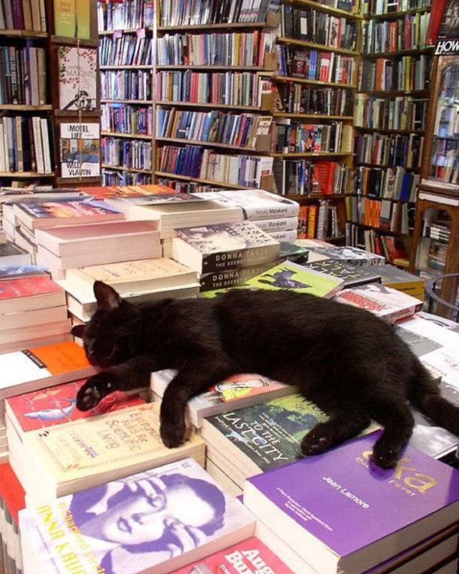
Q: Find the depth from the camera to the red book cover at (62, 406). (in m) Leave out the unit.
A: 0.826
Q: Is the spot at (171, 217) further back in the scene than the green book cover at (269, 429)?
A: yes
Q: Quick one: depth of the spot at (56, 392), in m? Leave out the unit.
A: 0.850
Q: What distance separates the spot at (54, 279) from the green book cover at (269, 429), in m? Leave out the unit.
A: 0.317
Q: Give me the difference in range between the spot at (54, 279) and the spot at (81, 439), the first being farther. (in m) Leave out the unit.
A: 0.178
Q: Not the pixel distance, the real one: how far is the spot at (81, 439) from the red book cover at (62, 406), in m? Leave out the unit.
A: 0.069
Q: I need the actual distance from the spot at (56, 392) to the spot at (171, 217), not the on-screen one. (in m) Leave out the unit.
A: 0.256
